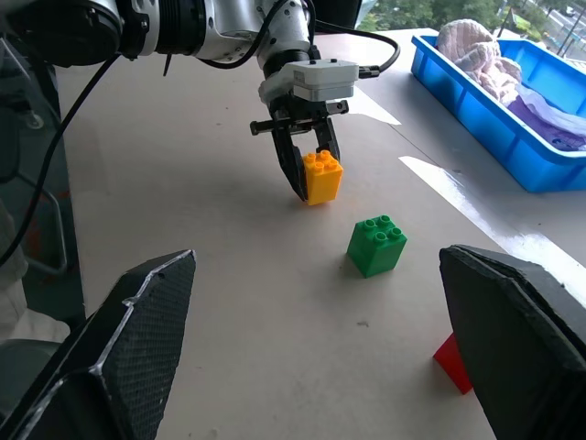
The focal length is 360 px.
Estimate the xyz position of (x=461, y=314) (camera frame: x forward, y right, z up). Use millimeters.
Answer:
(88, 43, -23)

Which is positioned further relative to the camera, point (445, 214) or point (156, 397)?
point (445, 214)

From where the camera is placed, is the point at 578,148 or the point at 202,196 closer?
the point at 202,196

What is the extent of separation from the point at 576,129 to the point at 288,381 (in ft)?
1.599

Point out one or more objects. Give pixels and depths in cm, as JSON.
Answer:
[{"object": "cubes", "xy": [375, 246], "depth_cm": 27.5}]

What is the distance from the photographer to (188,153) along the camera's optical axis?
38.6cm

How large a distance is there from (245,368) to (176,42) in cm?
26.7

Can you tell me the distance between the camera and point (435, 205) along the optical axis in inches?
14.90

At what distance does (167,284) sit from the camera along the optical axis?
81 mm

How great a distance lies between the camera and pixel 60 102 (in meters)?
0.426

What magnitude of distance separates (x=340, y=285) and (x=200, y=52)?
9.47 inches

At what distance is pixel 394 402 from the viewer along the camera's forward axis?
229mm

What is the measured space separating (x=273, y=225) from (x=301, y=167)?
0.196 feet

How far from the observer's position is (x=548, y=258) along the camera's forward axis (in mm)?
343

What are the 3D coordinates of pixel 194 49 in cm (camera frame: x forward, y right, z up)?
(31.9, -8.3, 15.3)

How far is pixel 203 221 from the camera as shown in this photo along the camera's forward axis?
1.053 ft

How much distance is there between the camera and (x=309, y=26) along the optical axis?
34.7 centimetres
